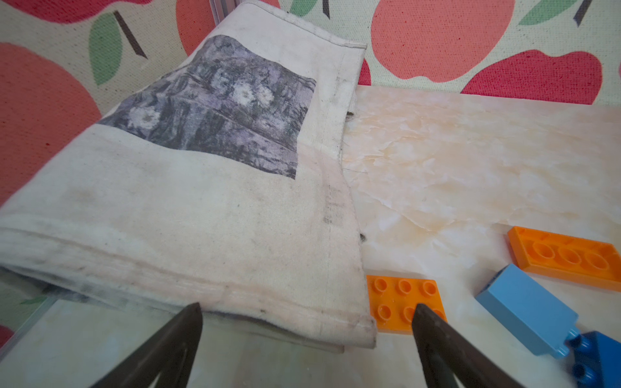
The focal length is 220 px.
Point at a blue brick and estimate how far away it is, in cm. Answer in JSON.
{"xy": [538, 318], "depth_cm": 13.2}
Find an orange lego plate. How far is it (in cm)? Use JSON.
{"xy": [395, 294], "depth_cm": 14.8}
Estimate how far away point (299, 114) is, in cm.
24.5
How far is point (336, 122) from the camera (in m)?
0.27
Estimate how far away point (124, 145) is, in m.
0.15
